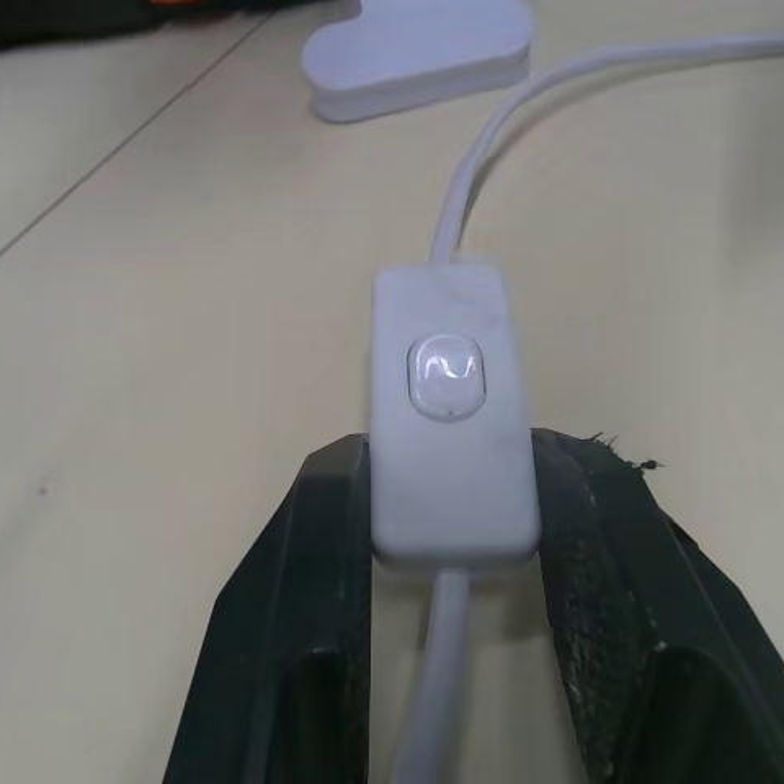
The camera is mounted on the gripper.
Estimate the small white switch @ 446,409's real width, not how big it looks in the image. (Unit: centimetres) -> Best guess: 1.0 centimetres.
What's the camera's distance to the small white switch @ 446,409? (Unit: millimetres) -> Roughly 88 millimetres.
